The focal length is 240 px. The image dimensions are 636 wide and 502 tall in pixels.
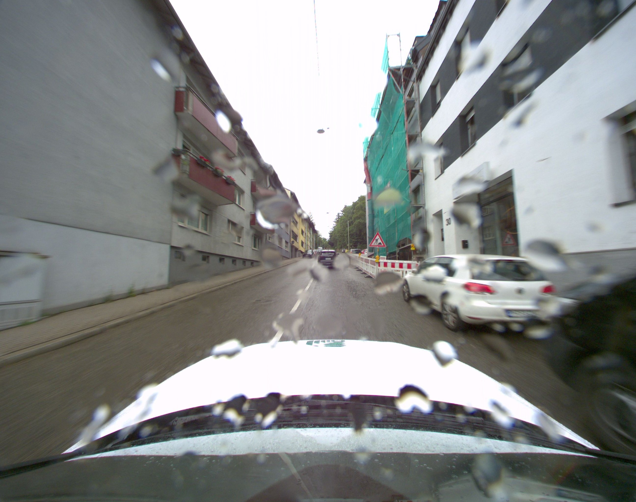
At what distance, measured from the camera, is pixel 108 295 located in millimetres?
6968

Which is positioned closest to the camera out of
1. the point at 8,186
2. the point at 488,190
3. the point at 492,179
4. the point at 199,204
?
the point at 8,186

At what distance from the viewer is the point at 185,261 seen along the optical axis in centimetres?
1099

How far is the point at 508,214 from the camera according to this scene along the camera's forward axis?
740 centimetres

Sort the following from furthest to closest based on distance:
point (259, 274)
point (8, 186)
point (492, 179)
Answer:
point (259, 274) → point (492, 179) → point (8, 186)

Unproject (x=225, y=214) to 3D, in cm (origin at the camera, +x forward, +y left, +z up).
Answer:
(1507, 613, 219)

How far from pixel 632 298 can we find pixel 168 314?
777 centimetres

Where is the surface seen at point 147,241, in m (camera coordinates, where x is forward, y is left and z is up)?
(8.50, 6.24, 0.28)

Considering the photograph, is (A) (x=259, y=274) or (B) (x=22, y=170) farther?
(A) (x=259, y=274)

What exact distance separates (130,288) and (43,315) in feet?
8.21

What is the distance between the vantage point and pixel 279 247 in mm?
31243

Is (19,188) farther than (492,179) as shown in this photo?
No

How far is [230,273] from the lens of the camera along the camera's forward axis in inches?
611

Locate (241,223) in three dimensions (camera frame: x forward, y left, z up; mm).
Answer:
(17800, 6047, 1935)

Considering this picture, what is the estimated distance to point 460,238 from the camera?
10020mm

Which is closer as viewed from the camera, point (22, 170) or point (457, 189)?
point (22, 170)

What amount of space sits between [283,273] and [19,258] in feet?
39.8

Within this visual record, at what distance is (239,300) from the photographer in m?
7.77

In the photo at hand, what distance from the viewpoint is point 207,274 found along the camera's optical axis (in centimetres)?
1285

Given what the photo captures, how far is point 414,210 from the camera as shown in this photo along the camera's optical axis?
13964 millimetres

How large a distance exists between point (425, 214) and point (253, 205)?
1452cm

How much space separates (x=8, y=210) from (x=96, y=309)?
2.76 metres

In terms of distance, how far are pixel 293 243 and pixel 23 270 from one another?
34520 millimetres
